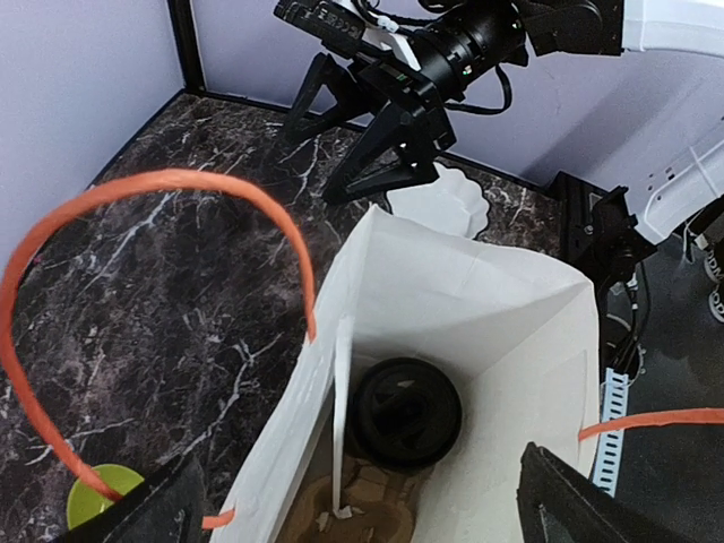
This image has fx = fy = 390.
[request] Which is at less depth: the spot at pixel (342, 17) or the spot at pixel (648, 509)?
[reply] That's the spot at pixel (342, 17).
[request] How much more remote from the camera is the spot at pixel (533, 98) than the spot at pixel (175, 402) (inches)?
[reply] By about 6 inches.
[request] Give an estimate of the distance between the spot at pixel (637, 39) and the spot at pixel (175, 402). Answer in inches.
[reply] Best guess: 21 inches.
